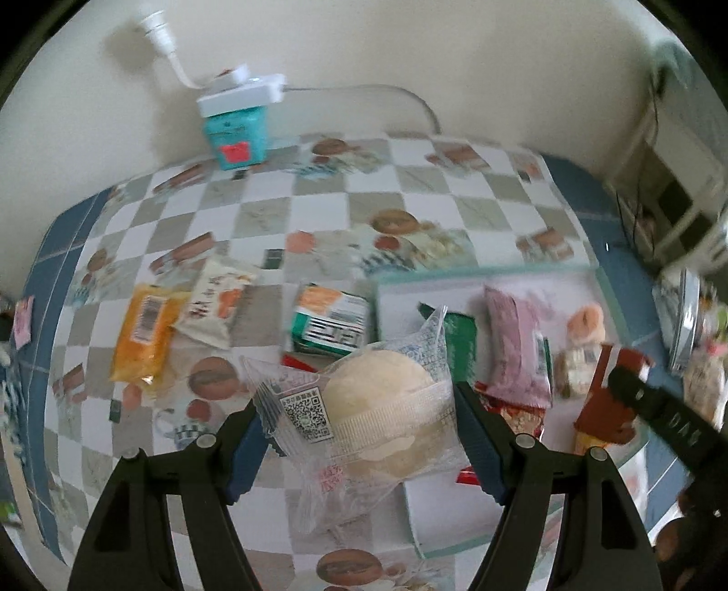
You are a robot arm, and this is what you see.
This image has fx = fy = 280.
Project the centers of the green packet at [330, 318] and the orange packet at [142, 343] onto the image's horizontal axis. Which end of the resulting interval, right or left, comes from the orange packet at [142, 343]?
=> Left.
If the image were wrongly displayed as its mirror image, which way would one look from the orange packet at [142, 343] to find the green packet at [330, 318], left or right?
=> Left.
